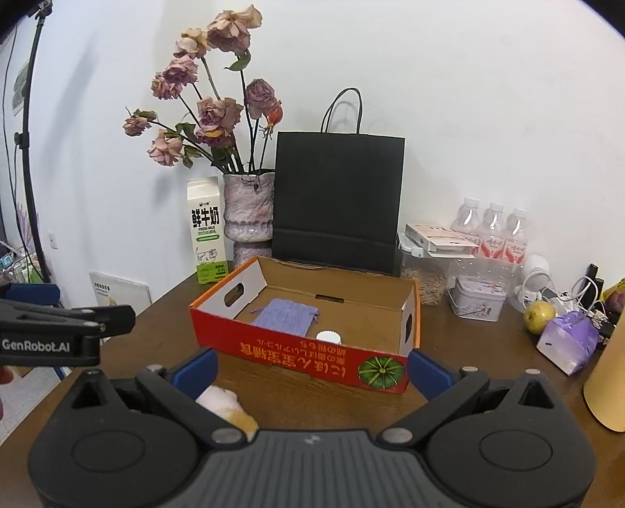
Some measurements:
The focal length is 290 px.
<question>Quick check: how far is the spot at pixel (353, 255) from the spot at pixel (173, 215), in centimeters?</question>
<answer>56.4</answer>
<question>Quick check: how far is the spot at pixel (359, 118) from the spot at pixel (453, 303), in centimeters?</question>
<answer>42.1</answer>
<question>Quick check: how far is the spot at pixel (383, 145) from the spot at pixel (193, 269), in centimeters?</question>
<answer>65.5</answer>
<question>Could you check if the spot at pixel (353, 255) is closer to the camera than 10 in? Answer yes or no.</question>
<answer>no</answer>
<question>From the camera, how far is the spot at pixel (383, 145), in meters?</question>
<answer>0.463</answer>
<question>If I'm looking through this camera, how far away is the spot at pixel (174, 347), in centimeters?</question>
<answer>42.8</answer>
